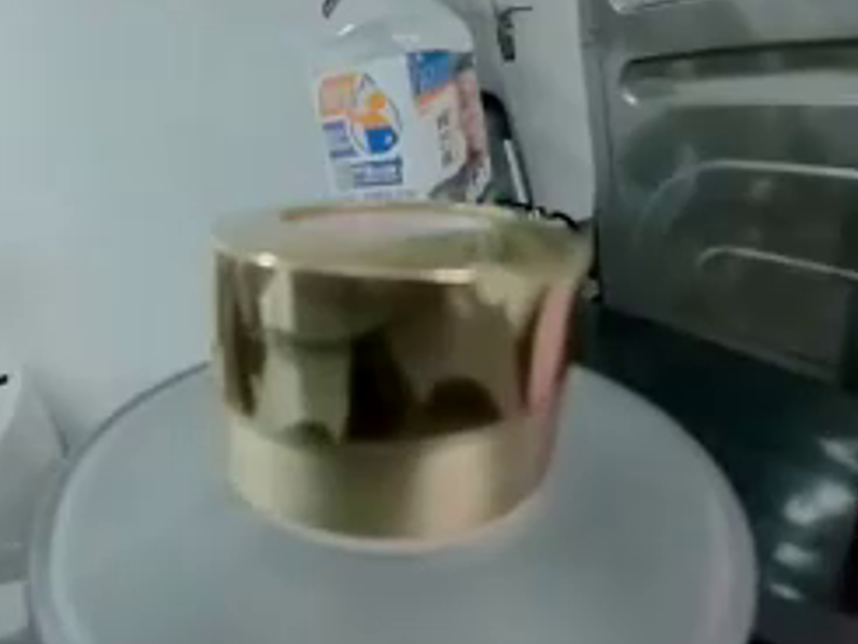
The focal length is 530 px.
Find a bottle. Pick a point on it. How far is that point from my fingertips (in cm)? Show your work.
Where the fingertips would meet: pixel (365, 553), depth: about 10.7 cm
Bottle: pixel (397, 71), depth: about 19.8 cm
Ahead = object depth - fingertip depth = 19.8 - 10.7 = 9.1 cm
Right of the fingertips: about 0.7 cm
Down from the fingertips: about -14.5 cm
Straight-line distance = sqrt(ahead^2 + right^2 + down^2) = sqrt(9.1^2 + 0.7^2 + (-14.5)^2) = 17.1 cm
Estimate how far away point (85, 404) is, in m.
1.746
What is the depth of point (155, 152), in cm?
167.0
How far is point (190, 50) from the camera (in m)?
1.638
